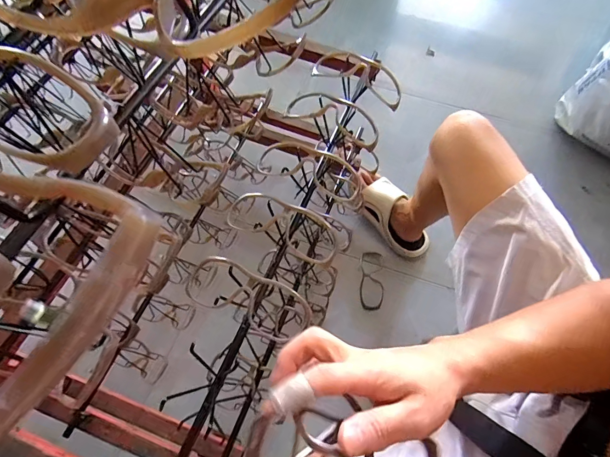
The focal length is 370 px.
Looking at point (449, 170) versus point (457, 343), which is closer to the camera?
point (457, 343)

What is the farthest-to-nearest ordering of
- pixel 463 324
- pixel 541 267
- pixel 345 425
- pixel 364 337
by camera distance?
pixel 364 337 > pixel 463 324 > pixel 541 267 > pixel 345 425

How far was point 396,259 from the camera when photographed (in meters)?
0.962

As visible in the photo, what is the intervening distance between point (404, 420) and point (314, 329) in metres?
0.090

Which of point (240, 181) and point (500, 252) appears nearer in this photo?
point (500, 252)

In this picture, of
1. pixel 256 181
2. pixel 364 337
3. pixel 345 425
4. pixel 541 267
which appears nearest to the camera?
pixel 345 425

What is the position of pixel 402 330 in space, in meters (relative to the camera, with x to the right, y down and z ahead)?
(0.236, 0.244, 0.875)

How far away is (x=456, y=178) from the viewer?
50.7 centimetres

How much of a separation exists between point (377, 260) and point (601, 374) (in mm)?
643

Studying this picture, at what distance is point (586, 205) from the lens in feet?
3.372

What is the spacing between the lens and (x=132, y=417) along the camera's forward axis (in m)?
0.717

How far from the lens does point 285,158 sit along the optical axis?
1047 millimetres

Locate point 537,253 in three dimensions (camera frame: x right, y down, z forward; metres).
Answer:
(0.285, 0.030, 0.434)

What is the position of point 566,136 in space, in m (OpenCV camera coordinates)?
(0.849, -0.300, 1.132)

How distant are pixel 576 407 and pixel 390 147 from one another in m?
0.901

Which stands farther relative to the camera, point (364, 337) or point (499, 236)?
point (364, 337)

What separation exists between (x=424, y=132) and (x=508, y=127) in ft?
1.179

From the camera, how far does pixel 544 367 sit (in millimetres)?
314

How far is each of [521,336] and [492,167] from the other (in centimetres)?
25.6

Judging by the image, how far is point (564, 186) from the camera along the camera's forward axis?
107.5cm

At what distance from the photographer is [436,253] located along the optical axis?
0.964 meters

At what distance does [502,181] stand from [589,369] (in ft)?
0.823

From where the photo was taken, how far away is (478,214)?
0.468 meters
